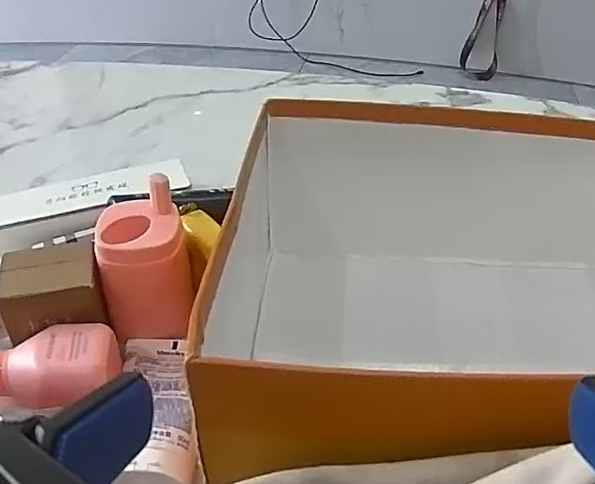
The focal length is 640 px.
What depth does the camera see the spot at pixel <177, 180> at?
=> 479 millimetres.
What depth does the camera see the spot at pixel <537, 29> at?
=> 1687 millimetres.
What depth does the camera see the spot at pixel <366, 274> at?
=> 428 millimetres.
What depth does the camera see the spot at pixel <576, 18> at?
=> 1640 millimetres.
What depth does the camera see the spot at pixel <229, 410> at?
=> 229 millimetres.
